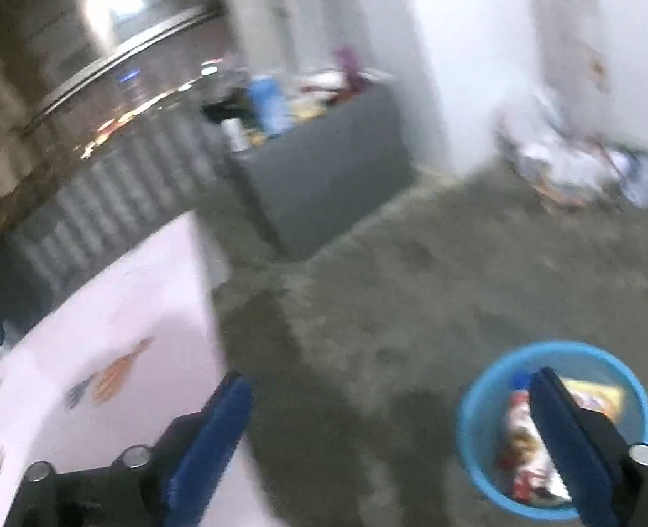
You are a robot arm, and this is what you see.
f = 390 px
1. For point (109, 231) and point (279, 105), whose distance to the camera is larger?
Point (109, 231).
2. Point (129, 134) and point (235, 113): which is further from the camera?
Point (129, 134).
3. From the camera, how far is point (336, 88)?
1.15 meters.
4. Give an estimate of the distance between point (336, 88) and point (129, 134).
1.56 meters.
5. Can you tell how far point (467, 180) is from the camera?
1.25 meters.
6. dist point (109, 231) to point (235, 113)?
1.21 meters.
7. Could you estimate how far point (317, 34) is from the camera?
1.26 meters.
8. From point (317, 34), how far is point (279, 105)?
0.47 meters.
